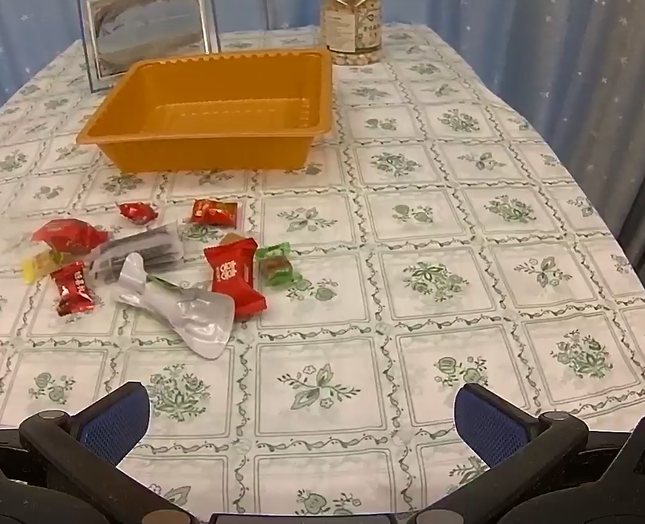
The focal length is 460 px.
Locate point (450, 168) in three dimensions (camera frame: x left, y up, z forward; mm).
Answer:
(-139, 101, 487)

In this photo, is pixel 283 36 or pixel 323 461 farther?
pixel 283 36

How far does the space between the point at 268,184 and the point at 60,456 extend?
1.377ft

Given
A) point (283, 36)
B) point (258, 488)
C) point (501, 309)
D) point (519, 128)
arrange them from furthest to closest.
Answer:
point (283, 36), point (519, 128), point (501, 309), point (258, 488)

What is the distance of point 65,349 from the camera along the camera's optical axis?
0.326 metres

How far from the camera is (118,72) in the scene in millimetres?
646

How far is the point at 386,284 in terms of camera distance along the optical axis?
371mm

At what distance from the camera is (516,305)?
1.149ft

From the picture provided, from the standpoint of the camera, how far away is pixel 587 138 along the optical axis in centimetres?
122.6

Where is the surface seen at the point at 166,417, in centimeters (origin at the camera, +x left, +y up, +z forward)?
(10.4, -10.4, 28.9)

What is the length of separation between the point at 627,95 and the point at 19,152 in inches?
56.95

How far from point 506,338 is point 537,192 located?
0.205 m

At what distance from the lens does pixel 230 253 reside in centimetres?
36.0

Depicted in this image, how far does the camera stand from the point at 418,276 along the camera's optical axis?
37.9cm

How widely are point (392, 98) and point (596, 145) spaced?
38.54 inches

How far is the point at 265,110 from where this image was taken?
0.581 metres

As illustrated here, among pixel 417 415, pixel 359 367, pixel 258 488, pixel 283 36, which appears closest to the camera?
pixel 258 488

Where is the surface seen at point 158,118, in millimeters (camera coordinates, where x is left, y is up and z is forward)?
(218, 194, 579)

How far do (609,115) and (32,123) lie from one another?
1425mm

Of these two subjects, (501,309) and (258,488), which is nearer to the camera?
(258,488)

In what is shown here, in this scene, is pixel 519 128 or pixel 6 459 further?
pixel 519 128

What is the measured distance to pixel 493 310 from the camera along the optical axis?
34.8 centimetres

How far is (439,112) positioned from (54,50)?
0.864 meters
